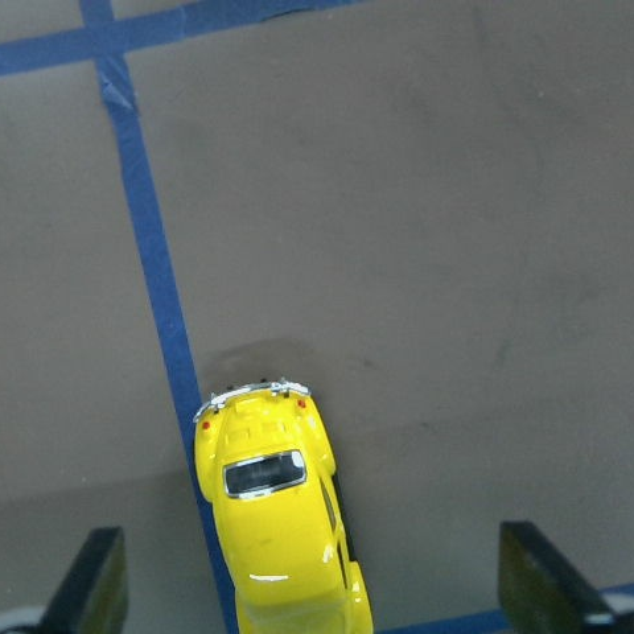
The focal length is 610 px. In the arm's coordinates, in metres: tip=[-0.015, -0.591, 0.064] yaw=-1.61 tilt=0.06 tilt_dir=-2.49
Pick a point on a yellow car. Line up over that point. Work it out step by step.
Yellow car: at (264, 456)
Spot straight below the gripper: (298, 493)
Offset right in the image: about -0.010 m
Offset up in the image: about 0.011 m
Image right, in the arm's axes = (cos(yaw), sin(yaw)) = (cos(-1.61), sin(-1.61)) = (-0.039, -0.999)
Image up, in the arm's axes = (-sin(yaw), cos(yaw)) = (0.999, -0.039)
Move = offset right * image right + offset up * image up = -0.010 * (-0.039, -0.999) + 0.011 * (0.999, -0.039) = (0.011, 0.010) m
New position = tip + move = (-0.015, -0.591) + (0.011, 0.010) = (-0.004, -0.581) m
Length of the move = sqrt(0.011^2 + 0.010^2) = 0.015 m
Already lined up (within 0.02 m)? 0.015 < 0.02, so yes
